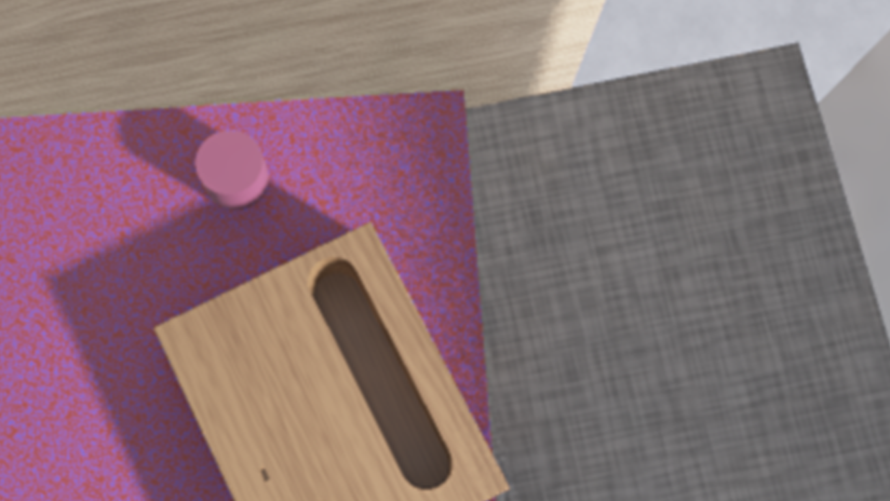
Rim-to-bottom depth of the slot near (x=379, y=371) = 1.9 inches
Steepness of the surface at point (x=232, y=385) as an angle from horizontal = 0°
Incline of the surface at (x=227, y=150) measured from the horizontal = 0°
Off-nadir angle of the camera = 15°
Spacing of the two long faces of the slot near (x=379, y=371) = 1.4 inches
